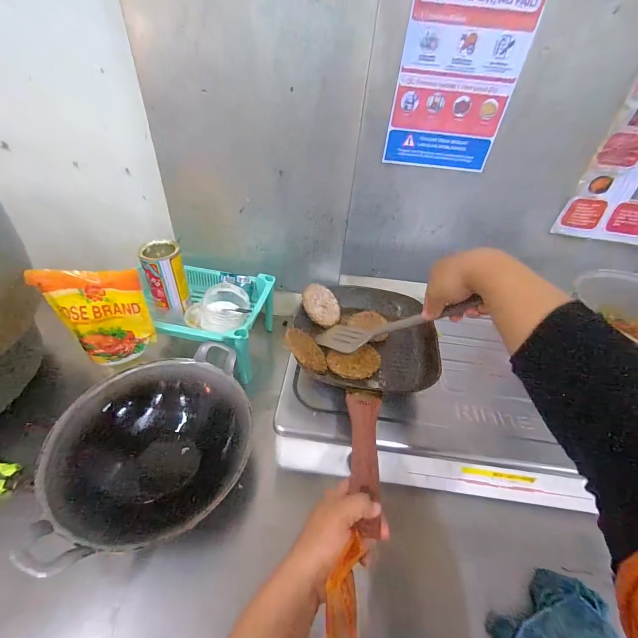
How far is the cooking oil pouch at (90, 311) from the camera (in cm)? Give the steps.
Edge pixels: (25, 282), (141, 283)
True size ≈ 19.1 cm
Size in the image = √((141 - 25)² + (283 - 282)²) = 116 px
Focal length ≈ 320 px
Distance from the camera = focal length × true size / size in the image = 320 × 19.1 / 116 = 52.7 cm
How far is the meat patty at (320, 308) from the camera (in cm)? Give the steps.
Edge pixels: (320, 284), (320, 326)
True size ≈ 7.9 cm
Size in the image = 326 - 284 = 42 px
Distance from the camera = focal length × true size / size in the image = 320 × 7.9 / 42 = 60.2 cm
